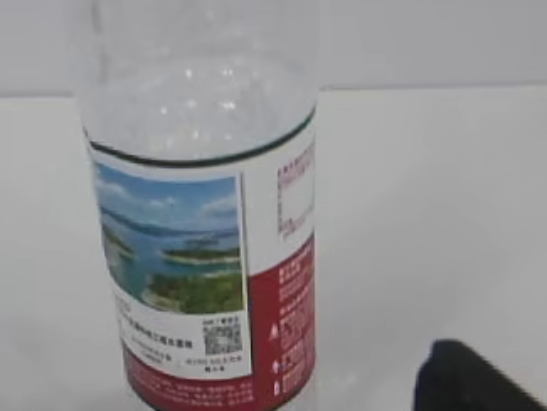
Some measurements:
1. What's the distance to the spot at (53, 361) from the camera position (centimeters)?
31.5 centimetres
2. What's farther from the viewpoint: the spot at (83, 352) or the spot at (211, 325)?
the spot at (83, 352)
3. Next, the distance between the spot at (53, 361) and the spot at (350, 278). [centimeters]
12.6 centimetres
